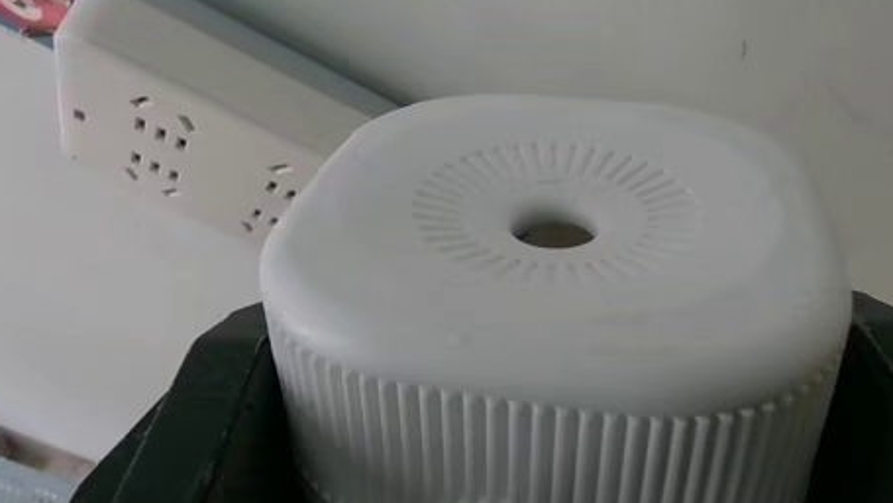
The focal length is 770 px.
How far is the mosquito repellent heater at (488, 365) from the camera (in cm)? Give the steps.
Real size ≈ 5.2 cm
Edges: (269, 319), (817, 434)
Size in the image = sqrt((817 - 269)^2 + (434 - 319)^2) = 560 px
Distance = focal length * real size / size in the image = 770 * 5.2 / 560 = 7.2 cm
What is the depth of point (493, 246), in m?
0.077
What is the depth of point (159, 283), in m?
0.422
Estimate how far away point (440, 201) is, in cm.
8.4
